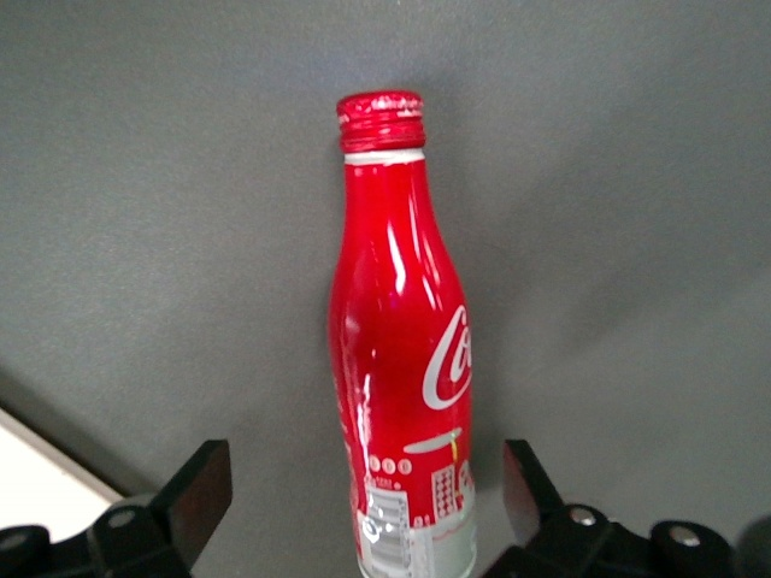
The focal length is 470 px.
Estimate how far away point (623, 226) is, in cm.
19.1
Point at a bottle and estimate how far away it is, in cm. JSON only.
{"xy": [400, 337], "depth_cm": 14.4}
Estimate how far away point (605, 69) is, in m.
0.17
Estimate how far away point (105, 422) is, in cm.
20.6
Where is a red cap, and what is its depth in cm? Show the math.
Position in the image: (383, 119)
Edges: (339, 124), (421, 117)
Apparent span = √((421 − 339)² + (124 − 117)²) = 82 px
Actual span ≈ 2.5 cm
Depth = focal length × actual span / apparent span = 470 × 2.5 / 82 = 14.3 cm
